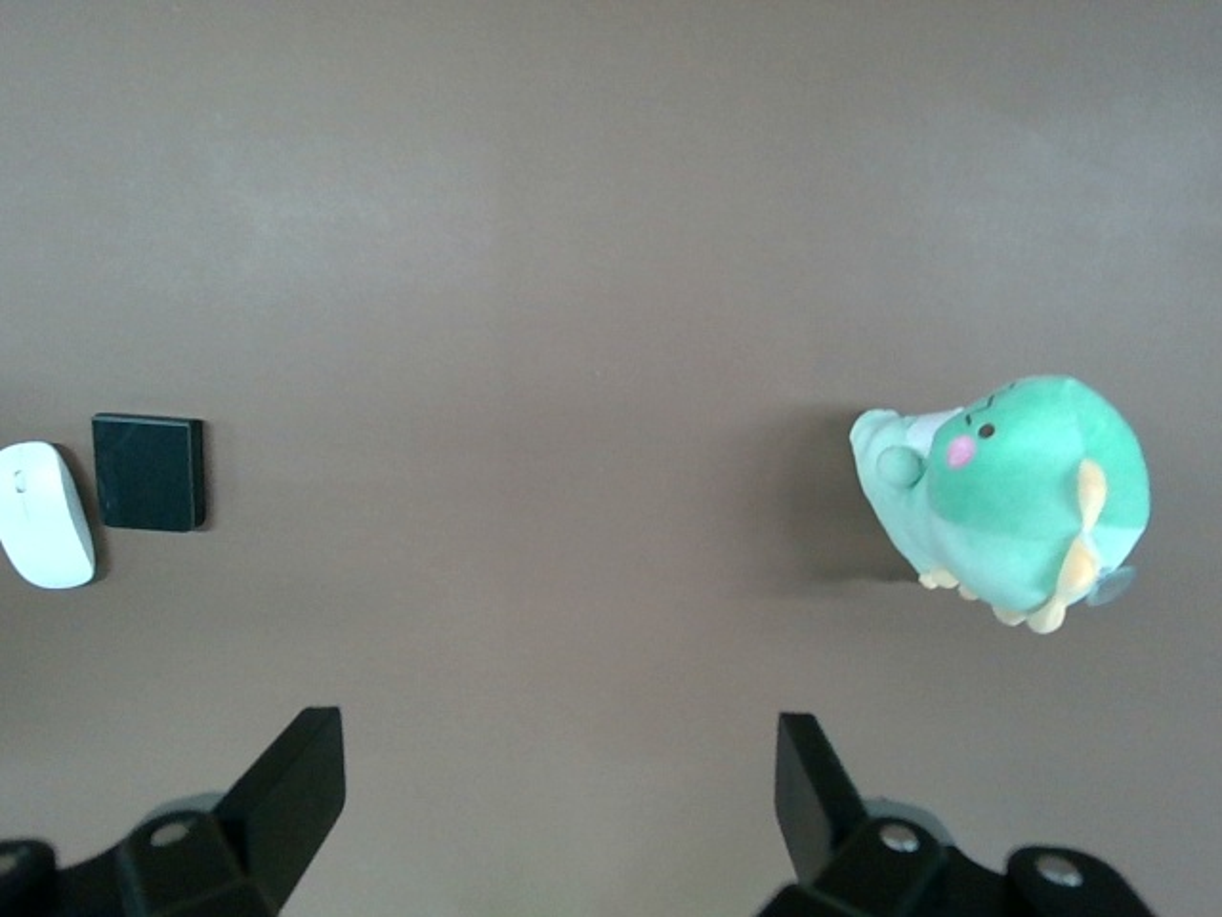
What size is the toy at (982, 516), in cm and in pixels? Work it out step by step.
Real span ~ 16.4 cm
Edges: (888, 536), (1150, 482)
Apparent span = sqrt((1150 - 888)**2 + (536 - 482)**2) = 268 px
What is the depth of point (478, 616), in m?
0.568
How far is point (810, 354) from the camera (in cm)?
52.3
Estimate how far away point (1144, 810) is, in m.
0.583
